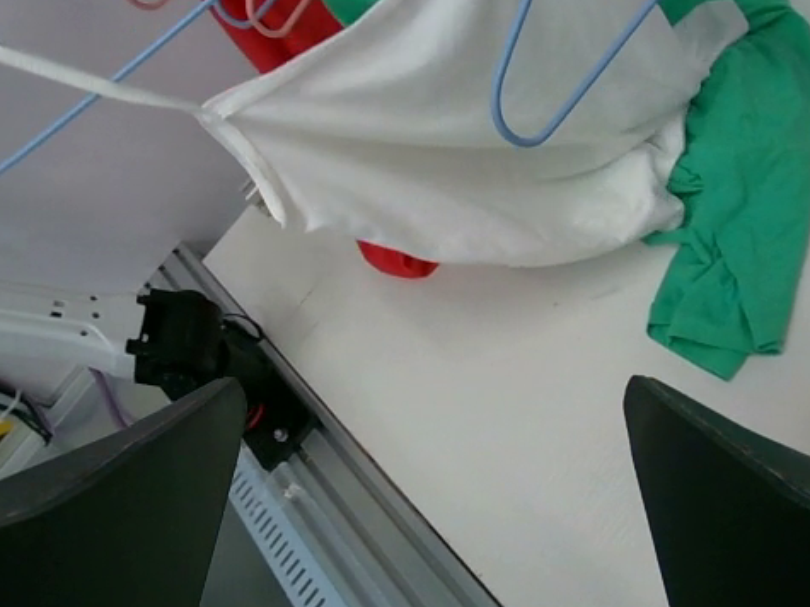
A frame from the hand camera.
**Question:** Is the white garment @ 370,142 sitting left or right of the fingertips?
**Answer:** From what I can see, left.

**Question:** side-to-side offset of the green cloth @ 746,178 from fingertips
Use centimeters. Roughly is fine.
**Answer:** Looks like 23 cm to the right.

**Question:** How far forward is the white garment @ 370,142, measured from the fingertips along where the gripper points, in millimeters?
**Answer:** 254 mm more.

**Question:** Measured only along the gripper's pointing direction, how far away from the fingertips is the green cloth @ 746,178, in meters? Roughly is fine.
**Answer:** Around 0.30 m to go.

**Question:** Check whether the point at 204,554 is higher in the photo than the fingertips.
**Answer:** No.

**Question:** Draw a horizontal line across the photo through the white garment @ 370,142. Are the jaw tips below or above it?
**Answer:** In the photo, the jaw tips are below the white garment @ 370,142.

